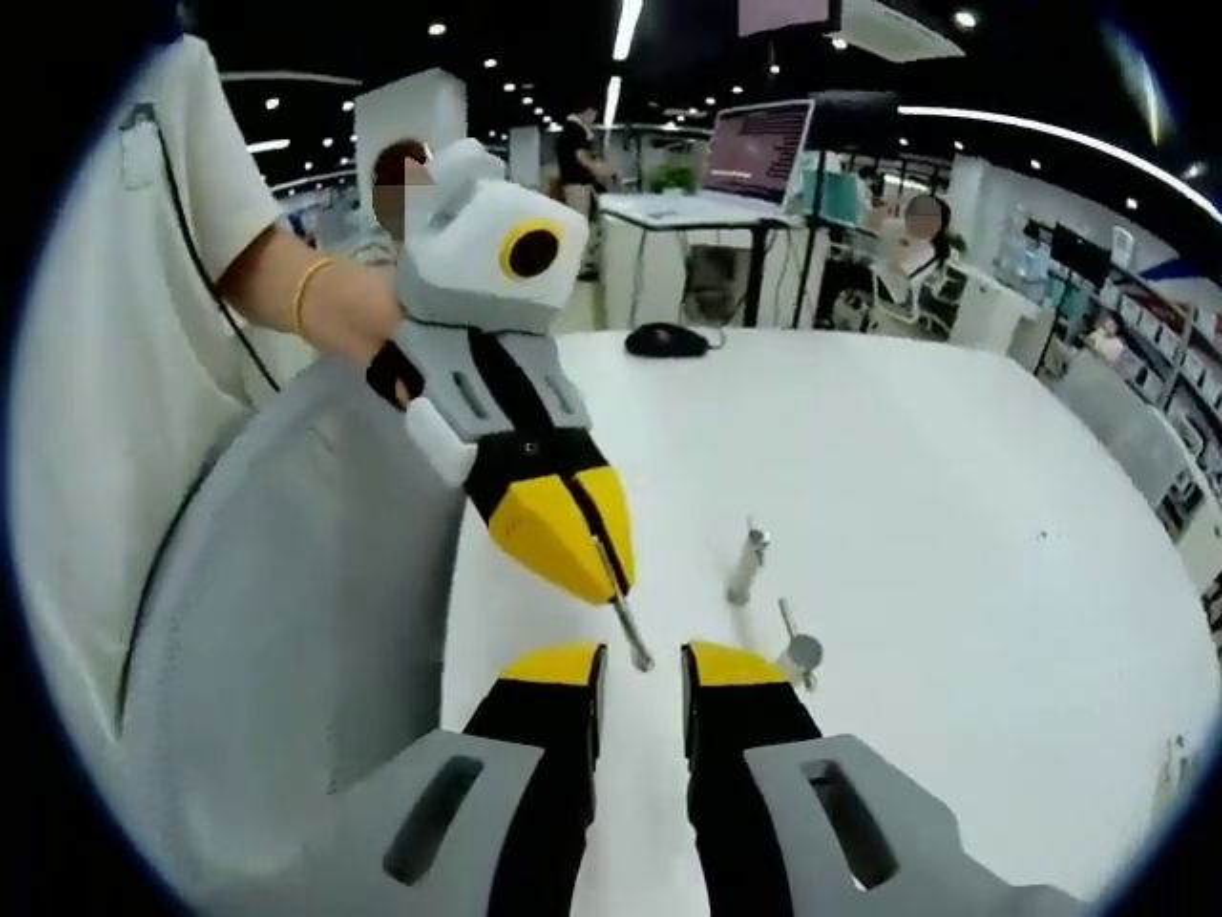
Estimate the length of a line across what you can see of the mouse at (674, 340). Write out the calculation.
Physical size: about 10.9 cm
Endpoints: (625, 340), (707, 340)
Apparent size = 707 - 625 = 82 px
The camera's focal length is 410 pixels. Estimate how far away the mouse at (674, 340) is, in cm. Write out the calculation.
Distance from the camera = focal length * physical size / apparent size = 410 * 10.9 / 82 = 54.5 cm
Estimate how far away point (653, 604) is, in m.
0.255
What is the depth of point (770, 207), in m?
0.568
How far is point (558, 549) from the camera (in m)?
0.124
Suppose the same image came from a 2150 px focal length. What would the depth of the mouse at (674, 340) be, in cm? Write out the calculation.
Distance from the camera = focal length * physical size / apparent size = 2150 * 10.9 / 82 = 285.8 cm
